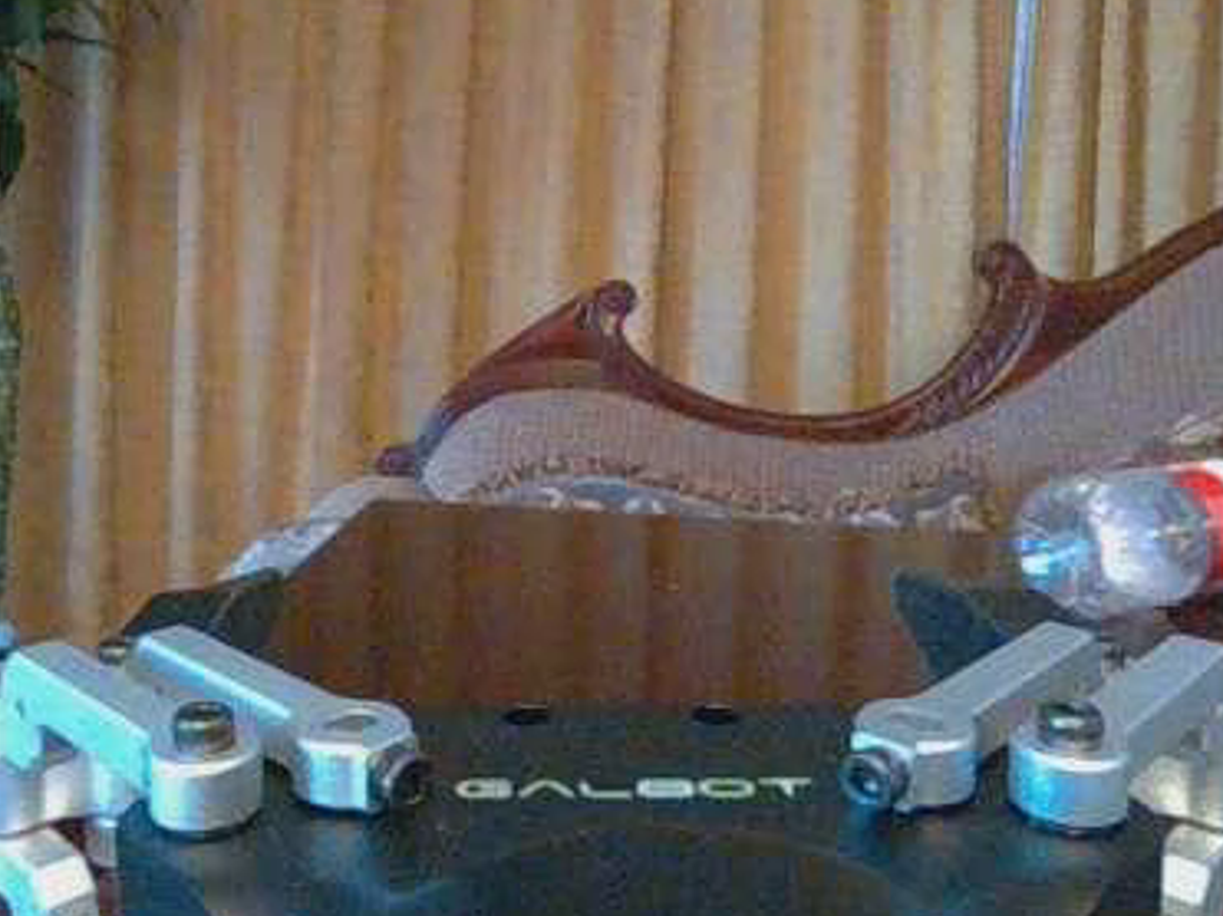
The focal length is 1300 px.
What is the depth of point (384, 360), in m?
2.510
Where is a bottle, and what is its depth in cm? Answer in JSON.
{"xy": [1109, 542], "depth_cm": 55.5}
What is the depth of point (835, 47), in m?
2.391
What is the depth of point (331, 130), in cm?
248.7
